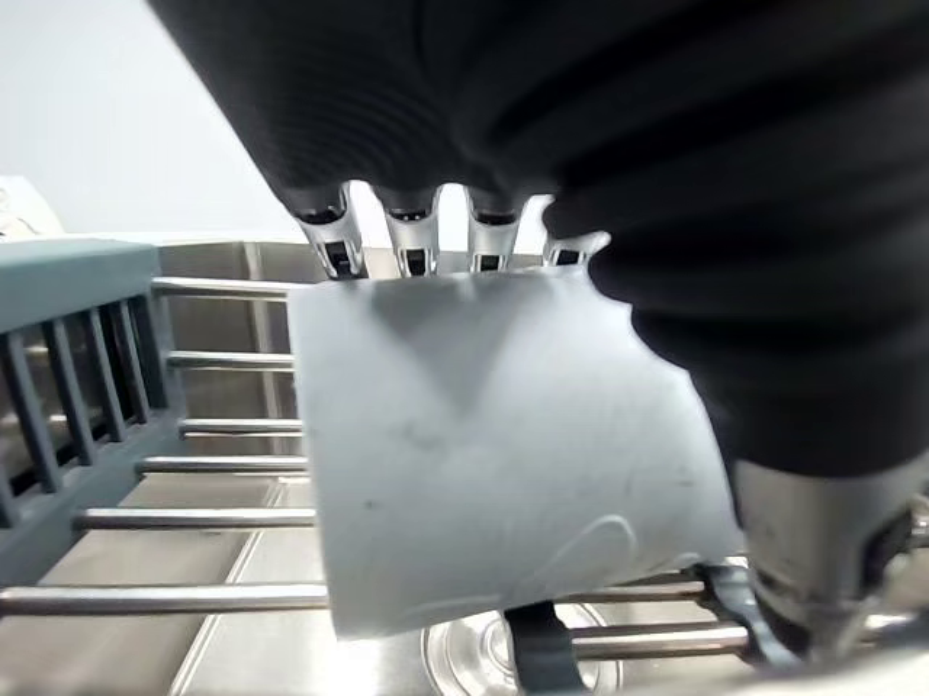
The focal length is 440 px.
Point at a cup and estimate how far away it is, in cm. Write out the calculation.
Location: (494, 466)
Edges: (476, 274), (541, 599)
Apparent size = √((541 − 476)² + (599 − 274)²) = 331 px
Physical size ≈ 8.1 cm
Distance = focal length × physical size ÷ apparent size = 440 × 8.1 ÷ 331 = 10.8 cm
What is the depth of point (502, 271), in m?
0.115
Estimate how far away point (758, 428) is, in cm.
6.4
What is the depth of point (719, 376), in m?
0.062
